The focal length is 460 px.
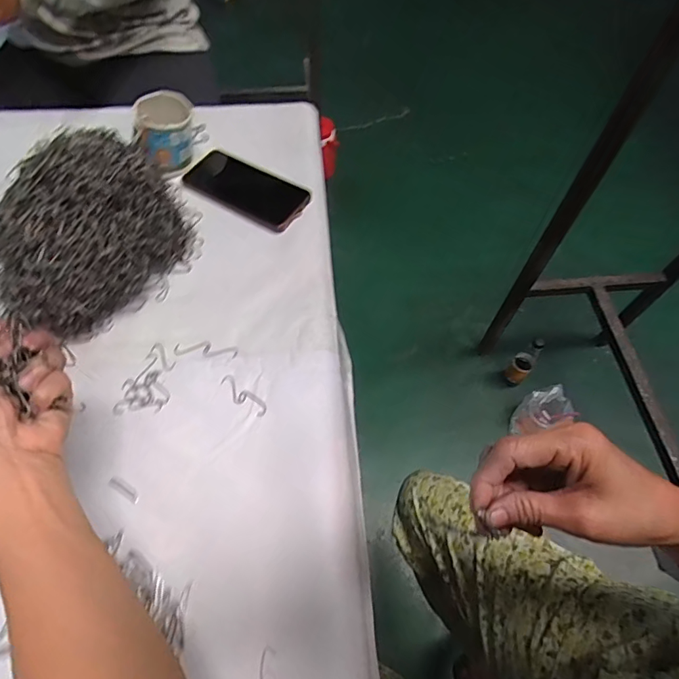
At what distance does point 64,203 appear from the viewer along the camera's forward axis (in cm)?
44.8

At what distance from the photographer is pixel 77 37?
813mm

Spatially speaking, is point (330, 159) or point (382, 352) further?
point (330, 159)

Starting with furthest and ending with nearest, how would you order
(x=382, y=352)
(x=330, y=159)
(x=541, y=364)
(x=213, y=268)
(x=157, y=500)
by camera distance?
(x=330, y=159) > (x=541, y=364) > (x=382, y=352) > (x=213, y=268) > (x=157, y=500)

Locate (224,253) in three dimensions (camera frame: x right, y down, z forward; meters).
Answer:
(-0.142, -0.107, 0.570)

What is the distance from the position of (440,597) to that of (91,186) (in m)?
0.712

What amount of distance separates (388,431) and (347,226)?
0.686 m

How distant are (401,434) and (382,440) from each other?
0.061 m

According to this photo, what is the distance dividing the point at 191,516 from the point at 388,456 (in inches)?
36.39

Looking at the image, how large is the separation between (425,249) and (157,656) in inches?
55.02

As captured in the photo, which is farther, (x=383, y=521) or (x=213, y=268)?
(x=383, y=521)

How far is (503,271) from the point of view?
1.630m

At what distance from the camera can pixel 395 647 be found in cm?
109.6

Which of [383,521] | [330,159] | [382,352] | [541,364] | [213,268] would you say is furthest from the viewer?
[330,159]

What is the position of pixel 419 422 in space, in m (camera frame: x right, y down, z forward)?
(0.232, 0.242, 1.342)

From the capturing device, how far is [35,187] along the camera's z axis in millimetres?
465

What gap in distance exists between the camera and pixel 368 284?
164.1 centimetres

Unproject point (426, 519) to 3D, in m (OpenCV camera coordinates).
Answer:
(0.123, 0.254, 0.651)

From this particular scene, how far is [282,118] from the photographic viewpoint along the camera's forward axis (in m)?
0.672

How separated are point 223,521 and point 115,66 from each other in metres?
0.846

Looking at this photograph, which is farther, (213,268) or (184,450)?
(213,268)

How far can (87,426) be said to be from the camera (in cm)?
46.3

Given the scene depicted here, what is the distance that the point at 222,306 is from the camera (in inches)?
20.95
